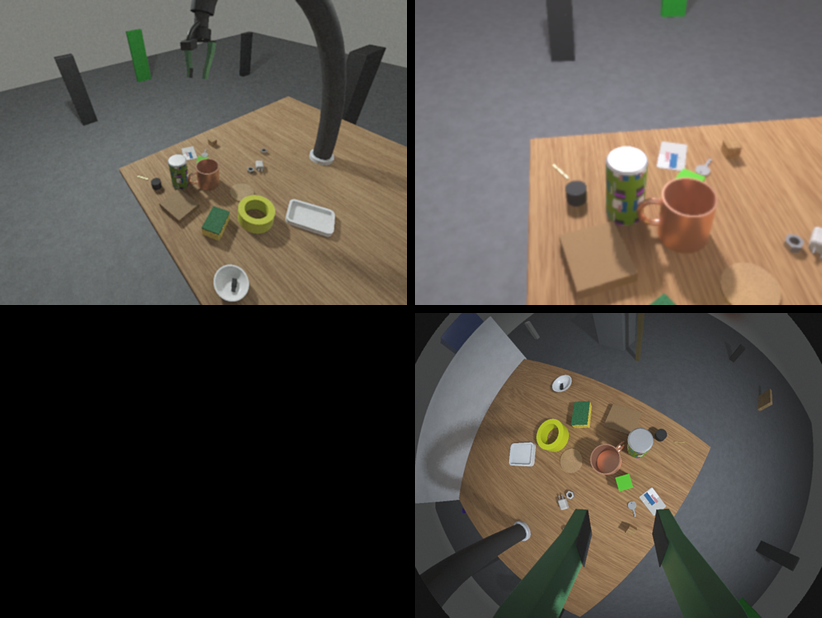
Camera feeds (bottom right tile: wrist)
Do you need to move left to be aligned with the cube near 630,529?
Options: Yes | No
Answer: No
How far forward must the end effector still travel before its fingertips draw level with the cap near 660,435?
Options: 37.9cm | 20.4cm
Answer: 37.9cm
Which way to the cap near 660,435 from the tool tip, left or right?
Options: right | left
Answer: right
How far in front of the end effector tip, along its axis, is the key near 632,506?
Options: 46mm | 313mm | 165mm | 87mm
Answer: 313mm
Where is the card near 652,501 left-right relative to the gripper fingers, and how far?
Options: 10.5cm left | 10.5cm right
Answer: 10.5cm right
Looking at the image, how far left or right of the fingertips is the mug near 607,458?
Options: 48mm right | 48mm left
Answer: 48mm left
